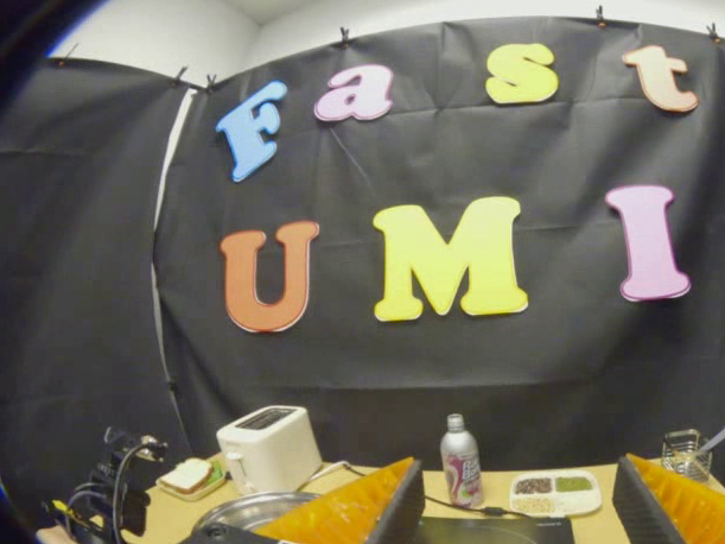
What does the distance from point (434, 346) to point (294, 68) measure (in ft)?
3.98

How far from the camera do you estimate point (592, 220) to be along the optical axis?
30.66 inches

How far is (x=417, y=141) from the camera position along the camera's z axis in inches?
39.10

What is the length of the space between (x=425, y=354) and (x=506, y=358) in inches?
7.59

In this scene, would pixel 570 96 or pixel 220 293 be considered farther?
pixel 220 293

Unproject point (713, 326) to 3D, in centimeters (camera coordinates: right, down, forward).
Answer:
(78.2, 12.1, 58.8)

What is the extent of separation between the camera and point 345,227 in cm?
99.2

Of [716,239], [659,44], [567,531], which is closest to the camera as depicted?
[567,531]

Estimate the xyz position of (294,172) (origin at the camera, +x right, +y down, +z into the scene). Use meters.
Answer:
(-0.218, -0.324, 1.087)

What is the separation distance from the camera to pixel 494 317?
84.1 cm

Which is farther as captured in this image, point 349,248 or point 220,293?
point 220,293

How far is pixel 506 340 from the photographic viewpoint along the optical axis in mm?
818

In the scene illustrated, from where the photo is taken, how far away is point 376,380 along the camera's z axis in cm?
91.0

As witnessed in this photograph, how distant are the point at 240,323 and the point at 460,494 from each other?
76.7 cm

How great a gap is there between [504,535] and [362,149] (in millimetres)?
1032

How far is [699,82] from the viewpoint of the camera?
0.67 meters

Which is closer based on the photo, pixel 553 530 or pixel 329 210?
pixel 553 530

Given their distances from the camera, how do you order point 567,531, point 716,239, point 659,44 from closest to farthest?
point 567,531 → point 716,239 → point 659,44

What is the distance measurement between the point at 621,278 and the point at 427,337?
48.6 cm

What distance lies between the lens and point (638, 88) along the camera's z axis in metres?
0.77

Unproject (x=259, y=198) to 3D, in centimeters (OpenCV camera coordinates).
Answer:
(-32.6, -24.7, 111.1)

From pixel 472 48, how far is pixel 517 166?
54.2cm

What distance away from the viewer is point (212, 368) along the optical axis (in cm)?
108.1
